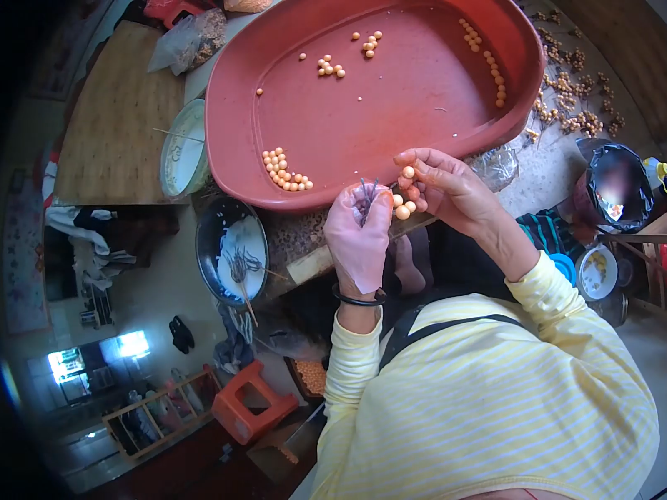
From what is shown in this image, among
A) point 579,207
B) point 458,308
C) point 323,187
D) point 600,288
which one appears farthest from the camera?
point 579,207

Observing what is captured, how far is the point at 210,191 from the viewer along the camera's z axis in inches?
18.77

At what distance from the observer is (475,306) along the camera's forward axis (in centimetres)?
31.5

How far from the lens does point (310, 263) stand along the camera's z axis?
41.4cm

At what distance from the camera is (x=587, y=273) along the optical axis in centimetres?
47.1

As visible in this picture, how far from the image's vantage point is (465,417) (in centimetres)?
15.8

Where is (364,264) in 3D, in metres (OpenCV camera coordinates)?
(0.030, 0.015, 0.255)

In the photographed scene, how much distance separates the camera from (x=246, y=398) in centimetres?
123.5

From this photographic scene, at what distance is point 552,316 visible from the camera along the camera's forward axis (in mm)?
240

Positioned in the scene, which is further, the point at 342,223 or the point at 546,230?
the point at 546,230

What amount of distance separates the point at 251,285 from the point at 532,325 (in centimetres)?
48.6

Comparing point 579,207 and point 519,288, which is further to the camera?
point 579,207

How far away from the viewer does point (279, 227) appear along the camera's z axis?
1.410 feet

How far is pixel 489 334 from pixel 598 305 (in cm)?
68.8

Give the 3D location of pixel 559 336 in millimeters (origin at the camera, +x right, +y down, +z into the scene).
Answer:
(270, 111, 208)

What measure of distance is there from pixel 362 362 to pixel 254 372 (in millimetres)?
967

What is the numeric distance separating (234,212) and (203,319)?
1.18m

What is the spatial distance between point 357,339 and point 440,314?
12.9cm

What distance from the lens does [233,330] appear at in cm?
102.1

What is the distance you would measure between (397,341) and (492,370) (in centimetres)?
15.9

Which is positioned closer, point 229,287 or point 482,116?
point 482,116

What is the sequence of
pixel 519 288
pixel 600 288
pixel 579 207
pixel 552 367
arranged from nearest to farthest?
pixel 552 367
pixel 519 288
pixel 600 288
pixel 579 207

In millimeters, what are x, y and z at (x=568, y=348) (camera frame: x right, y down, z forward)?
(267, 120, 187)
